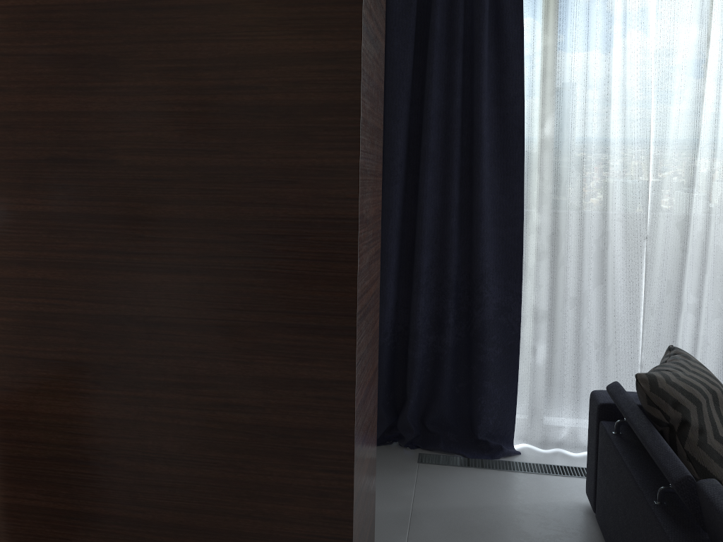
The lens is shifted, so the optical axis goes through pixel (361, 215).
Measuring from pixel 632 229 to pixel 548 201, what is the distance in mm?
430

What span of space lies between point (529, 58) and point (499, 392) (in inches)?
66.6

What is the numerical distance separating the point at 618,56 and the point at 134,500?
2.80 meters

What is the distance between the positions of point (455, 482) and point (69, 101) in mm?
2295

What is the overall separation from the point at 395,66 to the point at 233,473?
210 centimetres

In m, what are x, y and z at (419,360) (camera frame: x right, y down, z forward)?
(0.30, 0.74, 3.19)

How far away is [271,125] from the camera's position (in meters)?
1.60

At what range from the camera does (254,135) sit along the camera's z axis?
161 centimetres

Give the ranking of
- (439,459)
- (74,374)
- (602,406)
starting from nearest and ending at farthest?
1. (74,374)
2. (602,406)
3. (439,459)

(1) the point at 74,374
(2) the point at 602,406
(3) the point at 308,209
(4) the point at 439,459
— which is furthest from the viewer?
(4) the point at 439,459

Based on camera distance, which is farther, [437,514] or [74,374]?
[437,514]

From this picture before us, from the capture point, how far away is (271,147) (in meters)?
1.60

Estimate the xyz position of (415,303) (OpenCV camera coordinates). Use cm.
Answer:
(27, 44, 316)

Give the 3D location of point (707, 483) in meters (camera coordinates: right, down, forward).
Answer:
(0.91, 0.71, 1.64)

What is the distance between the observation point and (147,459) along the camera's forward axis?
1.70m

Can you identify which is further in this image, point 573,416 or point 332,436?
point 573,416

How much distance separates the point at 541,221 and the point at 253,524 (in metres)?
2.10

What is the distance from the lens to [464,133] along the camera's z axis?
10.4ft

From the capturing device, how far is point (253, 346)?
164cm

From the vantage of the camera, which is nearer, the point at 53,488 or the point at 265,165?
the point at 265,165

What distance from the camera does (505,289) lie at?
3.15 m

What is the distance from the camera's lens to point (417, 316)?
3.16m

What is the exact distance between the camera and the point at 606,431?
239 centimetres
